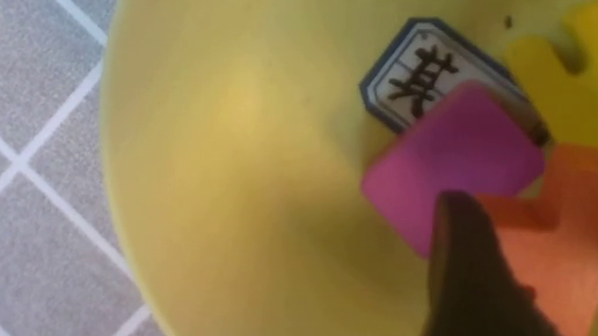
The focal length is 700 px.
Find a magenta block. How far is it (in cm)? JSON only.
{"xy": [466, 147], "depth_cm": 14.6}
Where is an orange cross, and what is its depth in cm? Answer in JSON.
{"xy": [574, 243], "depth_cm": 12.0}
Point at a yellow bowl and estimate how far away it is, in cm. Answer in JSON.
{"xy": [240, 136], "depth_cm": 16.4}
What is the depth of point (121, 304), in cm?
18.3
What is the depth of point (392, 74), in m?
0.16
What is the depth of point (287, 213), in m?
0.16
